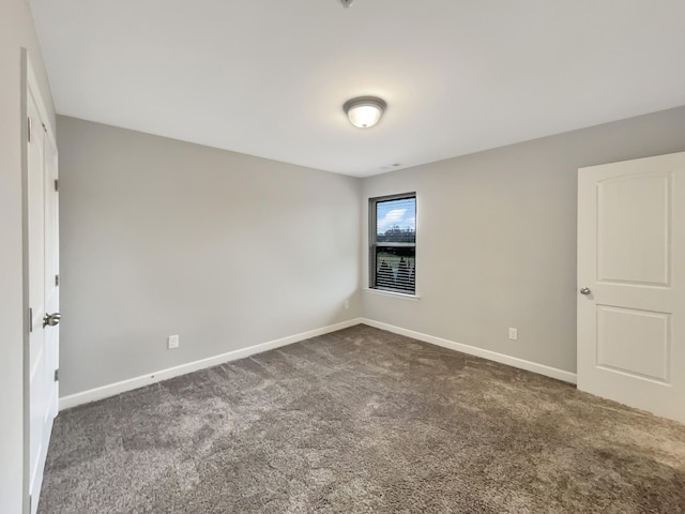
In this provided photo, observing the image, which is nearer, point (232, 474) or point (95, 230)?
point (232, 474)

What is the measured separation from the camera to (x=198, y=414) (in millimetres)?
2344

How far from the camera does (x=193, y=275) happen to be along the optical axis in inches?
123

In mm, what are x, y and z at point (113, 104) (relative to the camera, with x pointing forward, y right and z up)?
(2270, -1713, 1143)

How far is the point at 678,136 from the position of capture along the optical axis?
2340 millimetres

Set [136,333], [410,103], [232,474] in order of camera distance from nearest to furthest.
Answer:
1. [232,474]
2. [410,103]
3. [136,333]

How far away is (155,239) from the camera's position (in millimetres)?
2869

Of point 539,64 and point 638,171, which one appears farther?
point 638,171

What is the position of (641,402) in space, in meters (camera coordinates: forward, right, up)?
(2.40, 2.38, -1.15)

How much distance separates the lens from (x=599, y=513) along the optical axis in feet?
4.86

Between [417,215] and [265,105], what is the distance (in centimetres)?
244

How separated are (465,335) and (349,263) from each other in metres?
1.92

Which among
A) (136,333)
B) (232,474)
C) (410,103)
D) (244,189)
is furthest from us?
(244,189)

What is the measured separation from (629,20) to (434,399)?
8.72 feet

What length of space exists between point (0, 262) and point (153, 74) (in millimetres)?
1520

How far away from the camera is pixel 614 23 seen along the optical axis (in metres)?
1.48

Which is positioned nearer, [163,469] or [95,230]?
[163,469]

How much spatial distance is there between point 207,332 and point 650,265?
4.00 meters

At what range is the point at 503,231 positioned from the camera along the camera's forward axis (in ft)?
10.8

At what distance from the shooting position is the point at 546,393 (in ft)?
8.68

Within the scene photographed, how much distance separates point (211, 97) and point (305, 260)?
2.31m

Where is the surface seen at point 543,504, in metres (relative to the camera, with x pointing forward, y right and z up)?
(1.53, 1.01, -1.25)

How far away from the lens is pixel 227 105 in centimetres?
230
